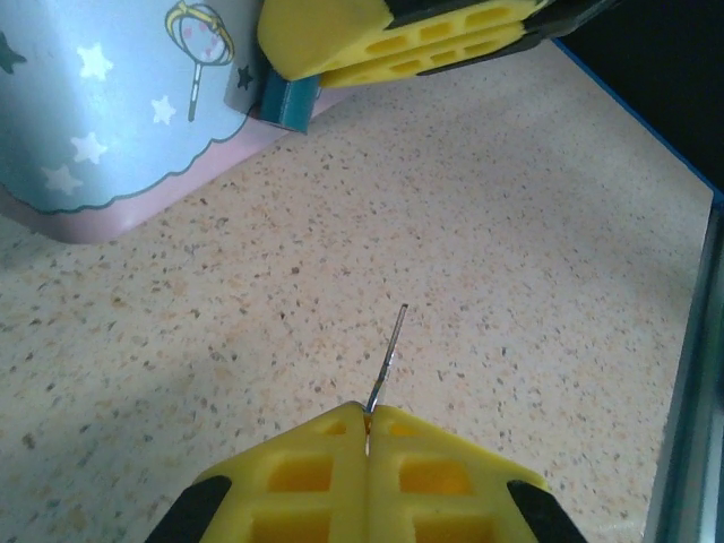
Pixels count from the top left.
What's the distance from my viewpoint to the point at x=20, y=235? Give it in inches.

5.7

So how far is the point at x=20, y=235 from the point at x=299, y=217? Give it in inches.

4.1

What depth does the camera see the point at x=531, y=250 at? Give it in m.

0.278

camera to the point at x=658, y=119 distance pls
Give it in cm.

58.5

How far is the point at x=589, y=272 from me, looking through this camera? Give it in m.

0.297

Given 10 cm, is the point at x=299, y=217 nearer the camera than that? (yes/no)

no

